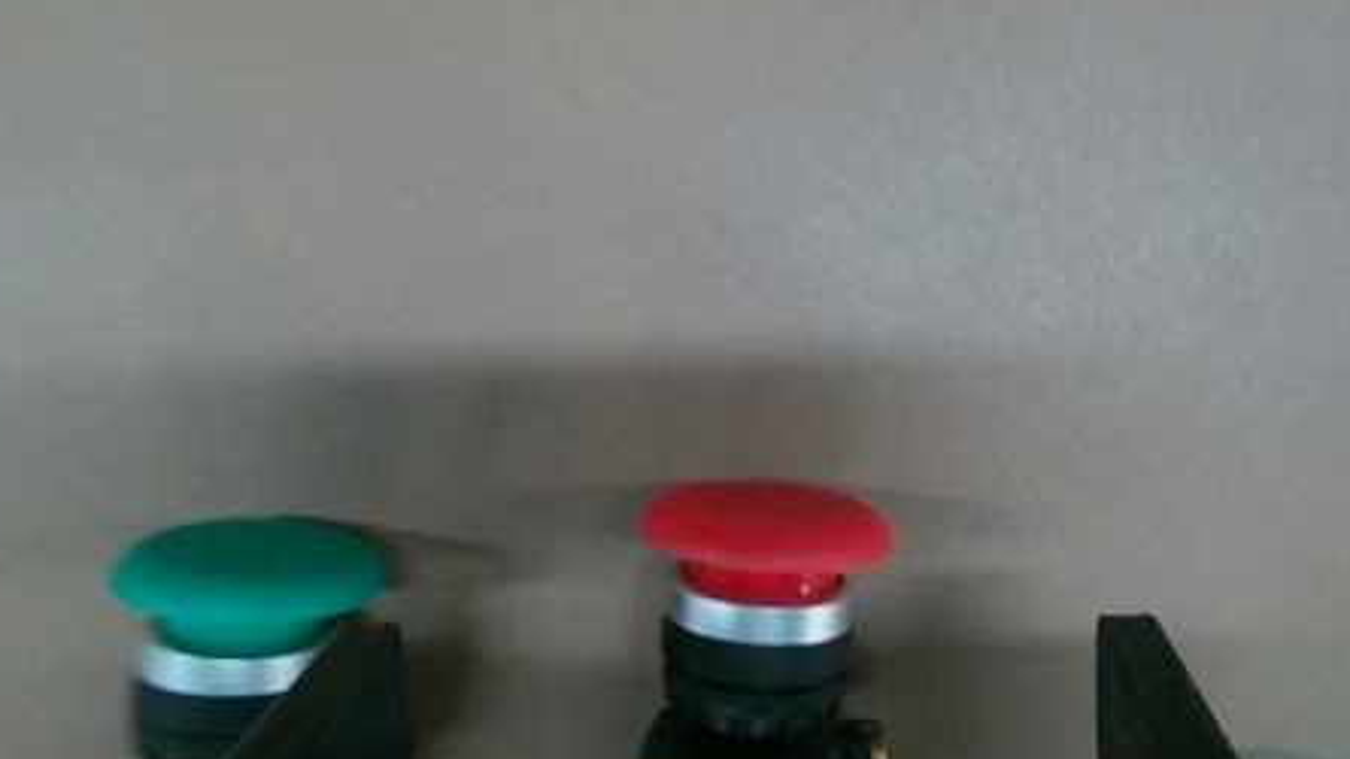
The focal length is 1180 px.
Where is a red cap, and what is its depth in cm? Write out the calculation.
Location: (756, 541)
Opposite edges: (656, 543), (890, 543)
Size in pixels = 890 - 656 = 234 px
Real size ~ 3.7 cm
Depth = focal length * real size / size in pixels = 1180 * 3.7 / 234 = 18.7 cm
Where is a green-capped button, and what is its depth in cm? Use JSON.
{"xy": [232, 587], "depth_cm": 17.5}
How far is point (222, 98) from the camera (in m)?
0.206
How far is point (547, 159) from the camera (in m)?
0.205
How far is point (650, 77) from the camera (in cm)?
20.6
